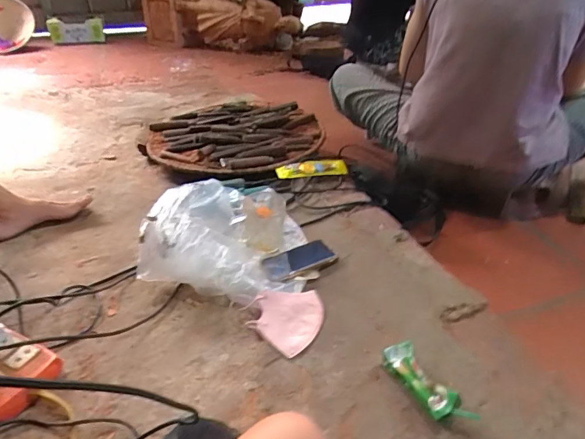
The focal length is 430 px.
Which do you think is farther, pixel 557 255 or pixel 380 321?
pixel 557 255

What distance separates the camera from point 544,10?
78.1cm

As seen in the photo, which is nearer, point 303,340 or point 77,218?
point 303,340

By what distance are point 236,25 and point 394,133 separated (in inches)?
53.25

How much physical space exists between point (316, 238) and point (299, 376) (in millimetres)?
310

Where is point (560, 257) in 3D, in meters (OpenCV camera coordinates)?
(0.572, 0.081, 0.918)

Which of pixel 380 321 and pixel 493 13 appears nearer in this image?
pixel 380 321

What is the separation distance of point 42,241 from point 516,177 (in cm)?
106.3

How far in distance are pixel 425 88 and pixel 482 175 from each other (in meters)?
0.241

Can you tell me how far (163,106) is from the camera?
1.573 meters

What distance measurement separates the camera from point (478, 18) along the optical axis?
82.3 centimetres

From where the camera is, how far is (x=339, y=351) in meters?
0.673

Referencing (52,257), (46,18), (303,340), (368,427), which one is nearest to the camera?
(368,427)

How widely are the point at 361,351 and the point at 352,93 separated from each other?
76.1cm

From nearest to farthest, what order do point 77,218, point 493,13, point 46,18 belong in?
point 493,13 → point 77,218 → point 46,18

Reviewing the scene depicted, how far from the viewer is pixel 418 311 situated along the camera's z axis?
0.705 m

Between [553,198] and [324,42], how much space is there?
1528 mm

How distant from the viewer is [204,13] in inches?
81.17

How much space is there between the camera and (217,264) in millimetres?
751

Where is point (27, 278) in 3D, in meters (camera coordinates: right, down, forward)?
(-0.518, 0.115, 0.843)

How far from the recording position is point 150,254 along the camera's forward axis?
777 mm

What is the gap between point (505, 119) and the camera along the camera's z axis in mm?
892

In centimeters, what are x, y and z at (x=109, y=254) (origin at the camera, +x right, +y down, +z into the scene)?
(-38.1, 7.2, 89.9)
